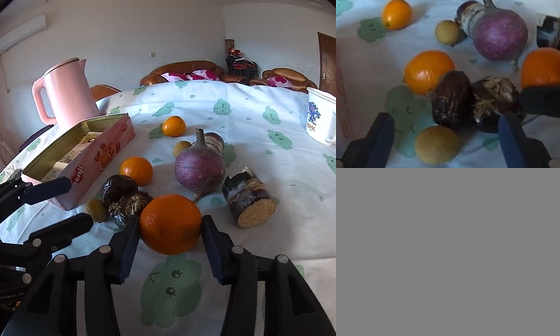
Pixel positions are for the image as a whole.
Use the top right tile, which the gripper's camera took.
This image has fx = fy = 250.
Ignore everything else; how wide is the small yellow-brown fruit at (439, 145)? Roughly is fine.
Approximately 3cm.
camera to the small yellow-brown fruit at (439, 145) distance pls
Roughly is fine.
Approximately 14cm.
